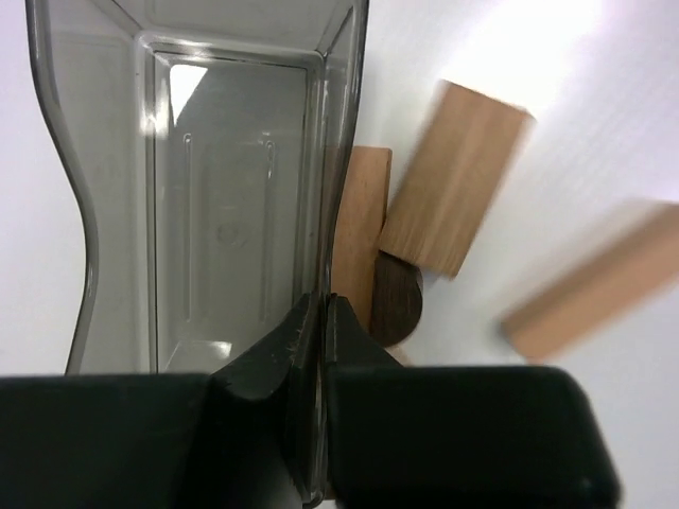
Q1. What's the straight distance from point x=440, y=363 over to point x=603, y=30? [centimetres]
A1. Roughly 13.7 cm

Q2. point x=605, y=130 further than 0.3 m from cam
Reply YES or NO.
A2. NO

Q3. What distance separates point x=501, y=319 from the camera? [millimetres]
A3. Roughly 168 mm

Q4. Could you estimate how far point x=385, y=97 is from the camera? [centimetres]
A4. Roughly 16.0 cm

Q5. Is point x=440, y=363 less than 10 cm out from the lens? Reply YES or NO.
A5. NO

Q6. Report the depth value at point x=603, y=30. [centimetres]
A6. Roughly 14.2 cm

